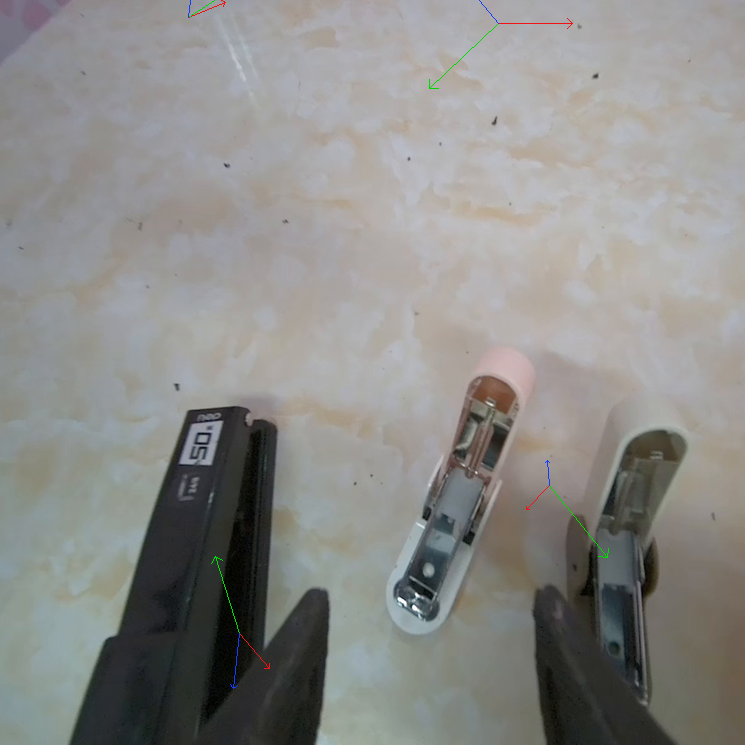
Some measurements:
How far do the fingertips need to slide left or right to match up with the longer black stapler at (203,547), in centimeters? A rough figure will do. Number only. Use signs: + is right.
-8
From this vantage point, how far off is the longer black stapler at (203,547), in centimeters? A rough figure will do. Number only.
15
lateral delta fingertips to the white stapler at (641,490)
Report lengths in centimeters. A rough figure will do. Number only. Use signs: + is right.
7
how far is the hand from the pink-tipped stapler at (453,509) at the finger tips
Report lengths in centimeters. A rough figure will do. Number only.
8
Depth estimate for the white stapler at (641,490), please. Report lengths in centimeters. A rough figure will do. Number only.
14
